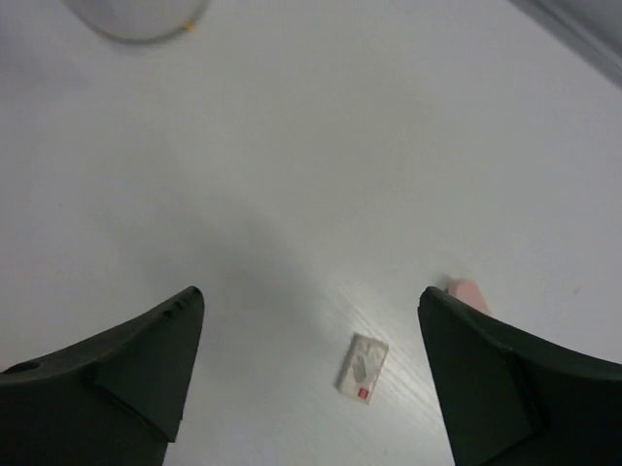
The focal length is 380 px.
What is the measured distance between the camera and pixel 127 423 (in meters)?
0.088

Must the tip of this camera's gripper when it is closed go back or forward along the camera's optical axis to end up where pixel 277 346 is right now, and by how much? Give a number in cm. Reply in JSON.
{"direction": "forward", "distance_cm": 21.4}

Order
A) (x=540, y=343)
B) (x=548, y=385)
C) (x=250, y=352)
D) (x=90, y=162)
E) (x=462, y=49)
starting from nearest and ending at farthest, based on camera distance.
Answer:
(x=548, y=385) → (x=540, y=343) → (x=250, y=352) → (x=90, y=162) → (x=462, y=49)

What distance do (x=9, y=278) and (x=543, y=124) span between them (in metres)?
0.570

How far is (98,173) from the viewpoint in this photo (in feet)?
1.275

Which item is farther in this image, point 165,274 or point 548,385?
point 165,274

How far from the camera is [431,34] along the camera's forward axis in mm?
425

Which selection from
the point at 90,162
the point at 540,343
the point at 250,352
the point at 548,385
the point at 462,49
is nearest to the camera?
the point at 548,385

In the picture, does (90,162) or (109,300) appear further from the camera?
(90,162)

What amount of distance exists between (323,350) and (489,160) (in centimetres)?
26.1

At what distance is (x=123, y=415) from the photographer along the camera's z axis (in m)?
0.086

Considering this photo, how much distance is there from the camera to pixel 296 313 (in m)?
0.368

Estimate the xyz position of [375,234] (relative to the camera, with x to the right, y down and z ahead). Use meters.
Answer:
(0.060, -0.001, 0.384)

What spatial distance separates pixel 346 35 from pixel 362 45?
0.071ft

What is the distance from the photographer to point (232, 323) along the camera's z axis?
0.365 meters

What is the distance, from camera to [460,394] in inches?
4.22

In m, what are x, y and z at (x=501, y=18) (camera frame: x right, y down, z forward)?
(0.211, -0.247, 0.430)

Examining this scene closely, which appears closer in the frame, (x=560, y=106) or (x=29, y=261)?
(x=29, y=261)

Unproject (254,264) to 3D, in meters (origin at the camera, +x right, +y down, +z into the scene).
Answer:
(-0.060, 0.028, 0.375)

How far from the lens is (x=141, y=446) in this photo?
9.5cm

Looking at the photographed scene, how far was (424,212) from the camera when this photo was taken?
38.9 cm

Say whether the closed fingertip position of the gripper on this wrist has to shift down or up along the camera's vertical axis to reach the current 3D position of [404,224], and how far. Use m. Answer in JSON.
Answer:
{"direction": "up", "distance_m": 0.034}

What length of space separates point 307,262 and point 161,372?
27.3 cm

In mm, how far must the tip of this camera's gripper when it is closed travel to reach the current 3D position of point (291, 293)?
226

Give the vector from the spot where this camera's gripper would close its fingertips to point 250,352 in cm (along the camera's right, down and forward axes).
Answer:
(-6.0, 8.8, 21.2)

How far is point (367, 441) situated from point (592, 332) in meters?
0.244

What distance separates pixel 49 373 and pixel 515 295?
396 millimetres
